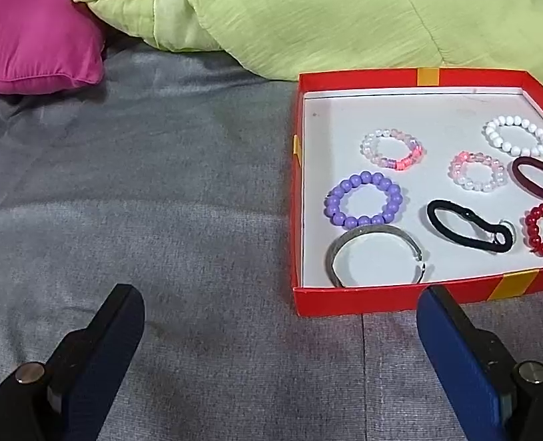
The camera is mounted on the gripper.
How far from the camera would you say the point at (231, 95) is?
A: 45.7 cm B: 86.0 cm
A: 45.7 cm
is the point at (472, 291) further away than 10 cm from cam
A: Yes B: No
A: Yes
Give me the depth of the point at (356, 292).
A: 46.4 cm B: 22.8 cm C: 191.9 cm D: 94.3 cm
B: 22.8 cm
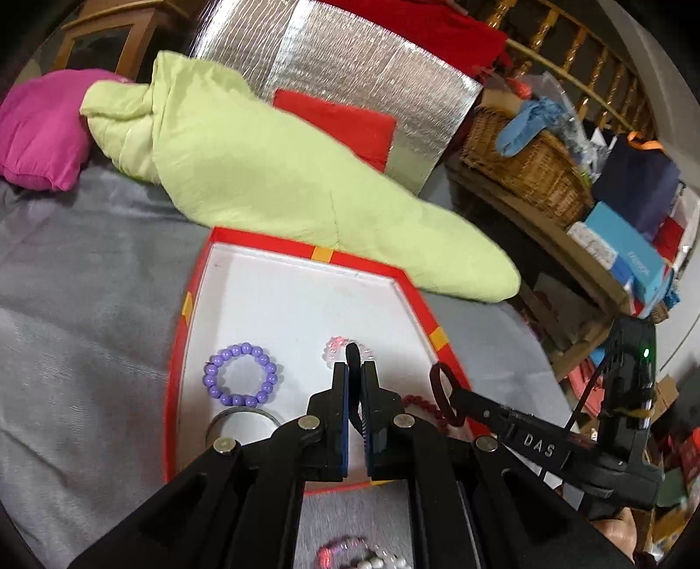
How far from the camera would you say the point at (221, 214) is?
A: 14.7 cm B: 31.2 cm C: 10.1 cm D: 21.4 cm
B: 31.2 cm
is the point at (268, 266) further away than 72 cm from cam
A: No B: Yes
A: No
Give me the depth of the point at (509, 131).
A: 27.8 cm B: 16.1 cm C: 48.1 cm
C: 48.1 cm
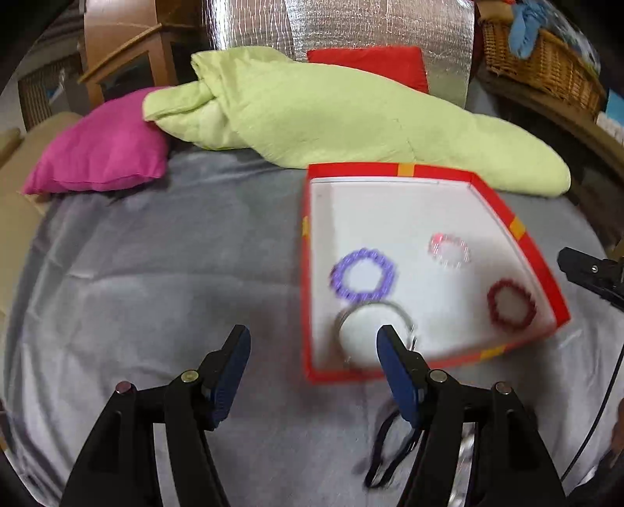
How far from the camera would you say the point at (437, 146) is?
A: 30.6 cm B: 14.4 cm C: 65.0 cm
A: 30.6 cm
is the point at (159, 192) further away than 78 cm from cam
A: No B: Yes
A: No
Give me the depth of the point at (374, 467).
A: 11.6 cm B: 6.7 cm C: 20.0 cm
A: 11.6 cm
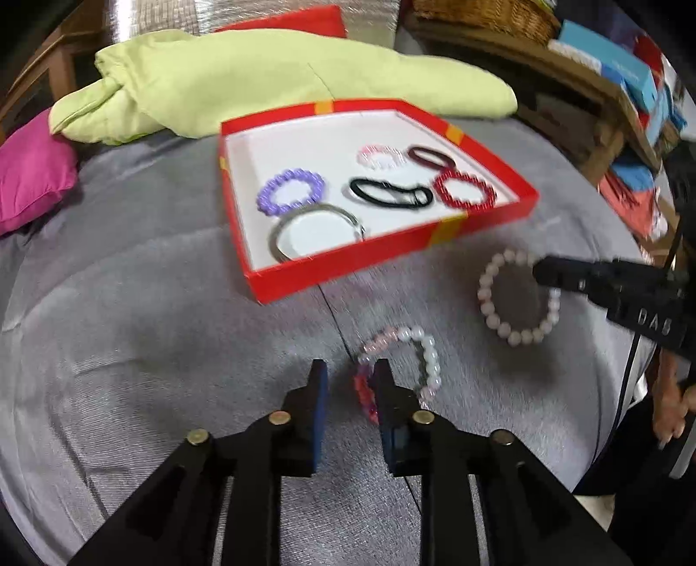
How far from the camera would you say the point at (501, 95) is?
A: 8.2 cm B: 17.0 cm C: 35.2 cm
C: 35.2 cm
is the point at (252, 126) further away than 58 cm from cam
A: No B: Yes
A: No
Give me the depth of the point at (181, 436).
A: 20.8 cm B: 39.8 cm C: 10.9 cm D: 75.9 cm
C: 10.9 cm
